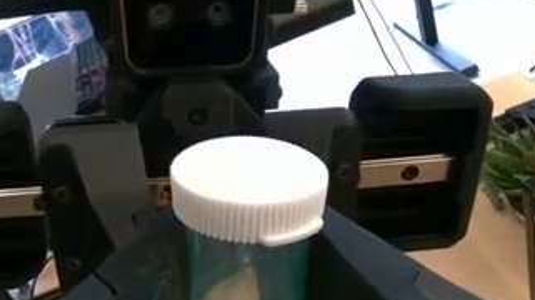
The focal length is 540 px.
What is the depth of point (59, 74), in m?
1.322
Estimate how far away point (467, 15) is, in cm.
274.6
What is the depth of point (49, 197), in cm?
15.8
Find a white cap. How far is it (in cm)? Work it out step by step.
Location: (249, 182)
Opposite edges: (170, 181), (324, 198)
Size in pixels = √((324 - 170)² + (198 - 181)²) = 155 px
True size ≈ 2.6 cm
Distance = focal length · true size / size in pixels = 540 · 2.6 / 155 = 9.1 cm
